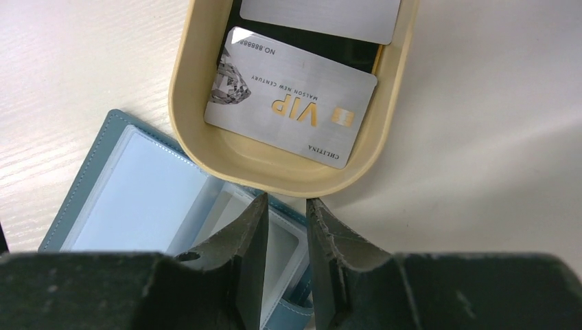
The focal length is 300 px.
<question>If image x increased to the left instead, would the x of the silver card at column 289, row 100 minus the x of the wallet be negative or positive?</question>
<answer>negative</answer>
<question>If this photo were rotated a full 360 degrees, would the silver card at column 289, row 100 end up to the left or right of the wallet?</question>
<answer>right</answer>
